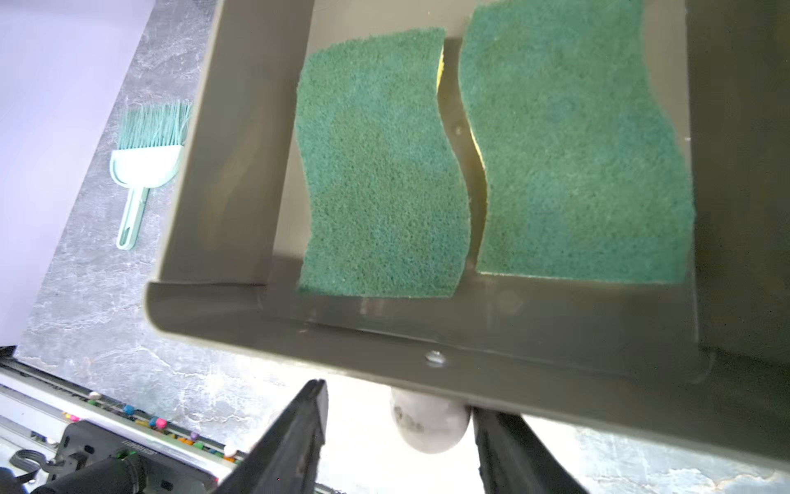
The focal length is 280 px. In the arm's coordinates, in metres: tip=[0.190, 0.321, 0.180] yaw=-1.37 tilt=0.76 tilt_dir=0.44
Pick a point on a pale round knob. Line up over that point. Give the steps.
Pale round knob: at (427, 427)
Going straight down, the gripper lands at: (397, 399)
Error right in the image ≈ 0.011 m
Error up in the image ≈ -0.005 m
Image right, in the arm's axes = (cos(yaw), sin(yaw)) = (cos(-1.37), sin(-1.37)) = (0.199, -0.980)
Image up, in the arm's axes = (-sin(yaw), cos(yaw)) = (0.980, 0.199)
Move = error right × image right + error up × image up = 0.011 × (0.199, -0.980) + (-0.005) × (0.980, 0.199) = (-0.003, -0.012) m
New position = tip + move = (0.190, 0.321) + (-0.003, -0.012) = (0.187, 0.309) m
Length of the move = √((-0.003)² + (-0.012)²) = 0.012 m
Already lined up (within 0.02 m)? 0.012 < 0.02, so yes
